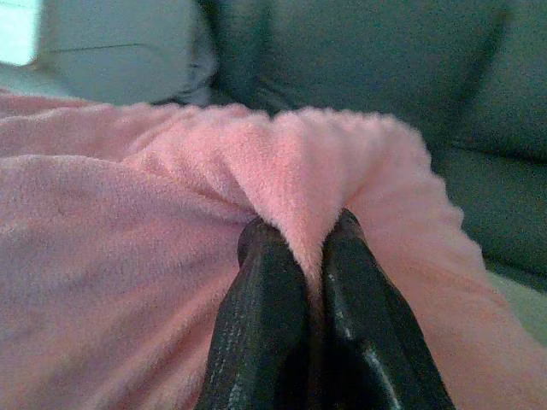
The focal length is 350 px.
Find the distance between the spot at (73, 312) and the camera. Round it. Say it as you would aloud.
Nine centimetres.
How far is the spot at (178, 130) from me, looking through this camera? Round it. Say it as you would aloud.
Thirteen centimetres.
Camera-to-spot at (322, 212) range? Round it. Say it as you would aloud.
Eight centimetres.
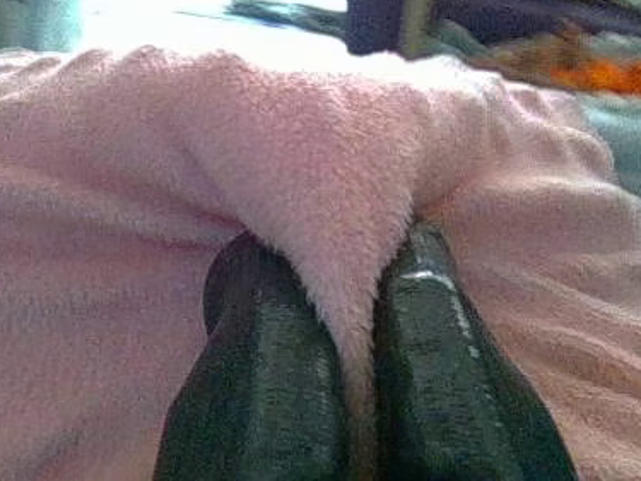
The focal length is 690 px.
Find the distance between the spot at (405, 452) and the camera. Round it. Say it as you would aloud.
Six centimetres.
How far is the spot at (394, 202) from me, looking through this camera? Round it. Say it as you would aloud.
Eight centimetres.
Camera-to-spot at (137, 129) range? Round it. Say it as you would aloud.
Ten centimetres.
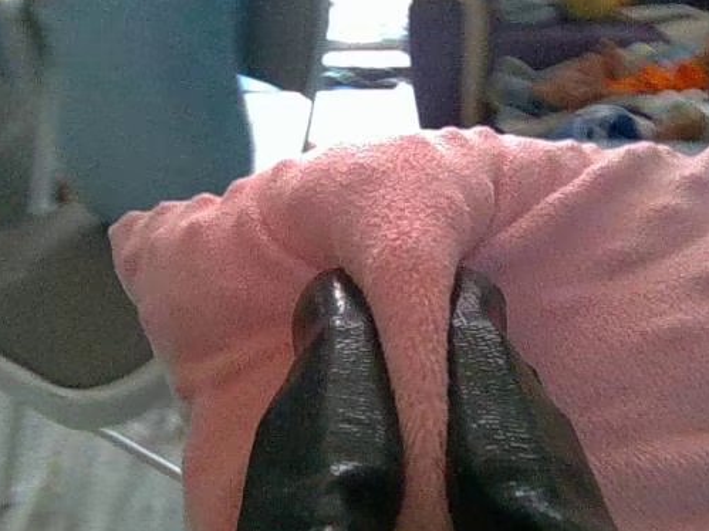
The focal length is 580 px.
Find the distance between the spot at (103, 483) and the camera. Round it. Say it as you would aloud.
Eighty-nine centimetres.
How far is the spot at (424, 332) from me, looking through this camera? Round it. Say it as you would aloud.
Seven centimetres.
Camera-to-spot at (435, 213) range? Round it. Say it as you would aloud.
Nine centimetres.
